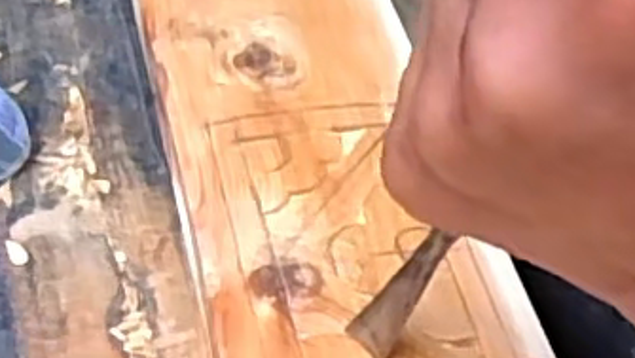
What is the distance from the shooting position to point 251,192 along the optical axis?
1.230 ft

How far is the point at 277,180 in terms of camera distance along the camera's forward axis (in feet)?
1.242

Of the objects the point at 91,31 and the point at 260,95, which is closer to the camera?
the point at 260,95

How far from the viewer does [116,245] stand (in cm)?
39.4

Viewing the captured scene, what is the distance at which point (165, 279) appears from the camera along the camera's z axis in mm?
382

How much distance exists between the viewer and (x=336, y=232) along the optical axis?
365 mm

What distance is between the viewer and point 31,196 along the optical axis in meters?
0.406

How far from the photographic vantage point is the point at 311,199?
1.223ft

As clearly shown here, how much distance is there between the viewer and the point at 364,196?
0.375 m

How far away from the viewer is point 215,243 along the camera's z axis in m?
0.358

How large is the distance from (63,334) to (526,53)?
9.13 inches

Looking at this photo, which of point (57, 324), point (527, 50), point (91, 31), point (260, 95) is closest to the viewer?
point (527, 50)

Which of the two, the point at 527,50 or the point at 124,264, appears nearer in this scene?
the point at 527,50

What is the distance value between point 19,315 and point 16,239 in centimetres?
3.3

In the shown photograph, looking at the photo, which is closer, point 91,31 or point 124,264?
point 124,264

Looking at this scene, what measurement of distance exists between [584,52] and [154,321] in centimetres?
23.1

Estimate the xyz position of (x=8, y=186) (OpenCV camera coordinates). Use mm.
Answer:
(-112, 3, 406)

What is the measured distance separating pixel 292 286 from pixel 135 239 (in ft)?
0.243

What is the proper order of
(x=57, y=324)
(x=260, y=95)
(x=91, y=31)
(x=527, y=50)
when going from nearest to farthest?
(x=527, y=50), (x=57, y=324), (x=260, y=95), (x=91, y=31)

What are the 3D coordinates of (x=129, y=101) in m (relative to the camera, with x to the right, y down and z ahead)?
(-0.074, -0.031, 0.444)

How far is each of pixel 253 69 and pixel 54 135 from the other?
0.083 m

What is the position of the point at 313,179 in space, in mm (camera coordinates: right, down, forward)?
(-1, 0, 380)
